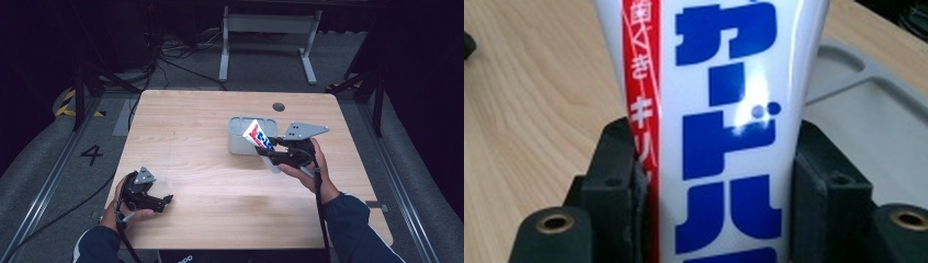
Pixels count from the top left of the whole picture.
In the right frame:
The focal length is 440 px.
shallower of the surface at <880, 101> and the surface at <758, 125>: the surface at <758, 125>
z offset the surface at <523, 41> from the surface at <561, 221>: 13.5 in
Distance (the surface at <758, 125>, the toothpaste tube at <714, 79>): 0.5 in
